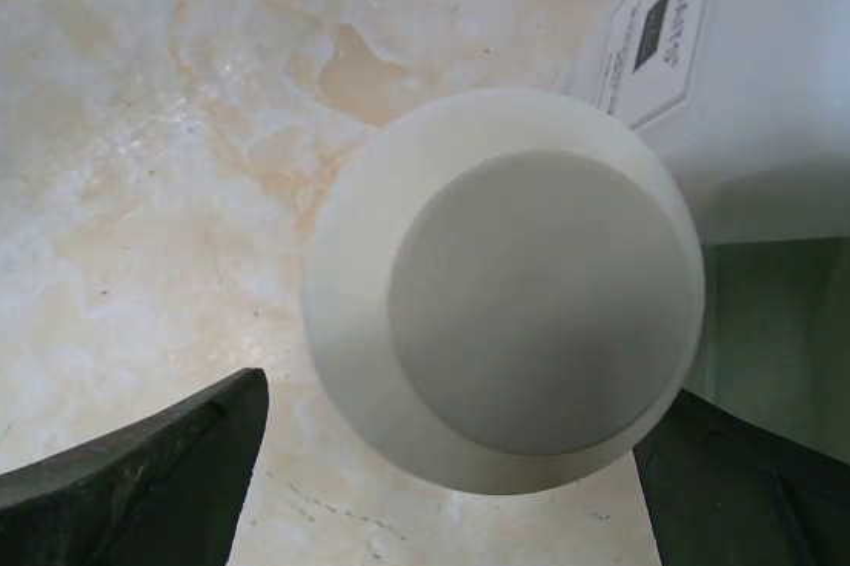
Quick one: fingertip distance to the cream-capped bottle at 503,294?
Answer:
7.5 cm
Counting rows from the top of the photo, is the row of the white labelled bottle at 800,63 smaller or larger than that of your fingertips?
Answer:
smaller
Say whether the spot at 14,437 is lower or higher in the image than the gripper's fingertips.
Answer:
lower
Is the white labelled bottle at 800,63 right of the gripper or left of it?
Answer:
right
